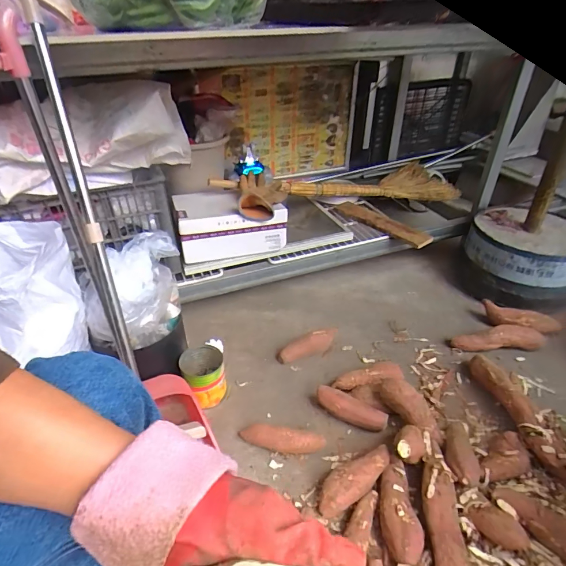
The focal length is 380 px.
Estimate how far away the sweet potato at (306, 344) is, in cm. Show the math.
Edges: (277, 354), (335, 337)
Actual size ≈ 16.6 cm
Size in pixels = √((335 − 277)² + (354 − 337)²) = 60 px
Depth = focal length × actual size / size in pixels = 380 × 16.6 / 60 = 105.1 cm
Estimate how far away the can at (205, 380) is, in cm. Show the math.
Edges: (204, 344), (204, 409)
Actual size ≈ 15.6 cm
Size in pixels = 409 − 344 = 65 px
Depth = focal length × actual size / size in pixels = 380 × 15.6 / 65 = 91.2 cm
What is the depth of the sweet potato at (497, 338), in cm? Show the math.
Edges: (448, 340), (546, 339)
Actual size ≈ 27.2 cm
Size in pixels = √((546 − 448)² + (340 − 339)²) = 98 px
Depth = focal length × actual size / size in pixels = 380 × 27.2 / 98 = 105.5 cm
